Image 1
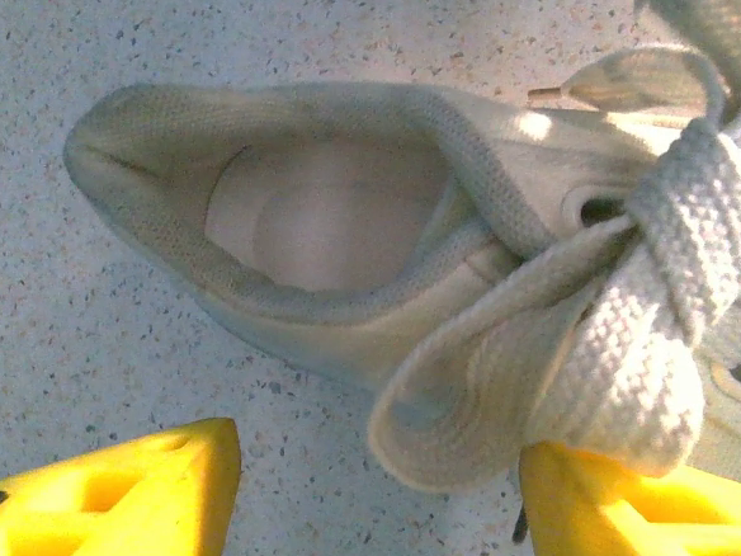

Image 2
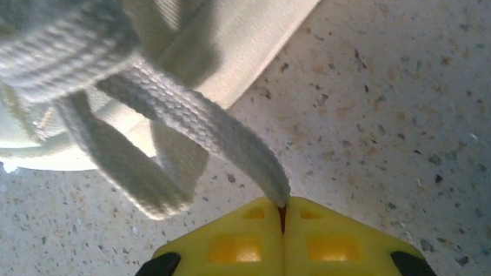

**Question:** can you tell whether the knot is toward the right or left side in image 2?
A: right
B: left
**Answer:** B

